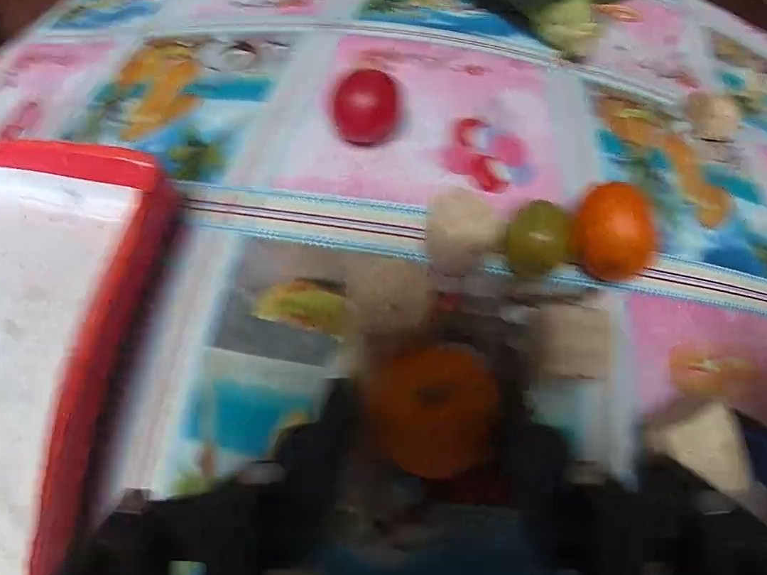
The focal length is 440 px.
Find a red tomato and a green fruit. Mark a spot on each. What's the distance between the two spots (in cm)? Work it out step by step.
Red tomato: at (365, 97), depth ~ 15.9 cm
Green fruit: at (539, 235), depth ~ 13.6 cm
Difference across the image ~ 8.2 cm
Depth difference = 15.9 - 13.6 = 2.3 cm
Distance = sqrt(difference across the image**2 + depth difference**2) = sqrt(8.2**2 + 2.3**2) = 8.5 cm
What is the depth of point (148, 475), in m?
0.104
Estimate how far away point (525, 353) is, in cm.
13.7
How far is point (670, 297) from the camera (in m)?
0.154
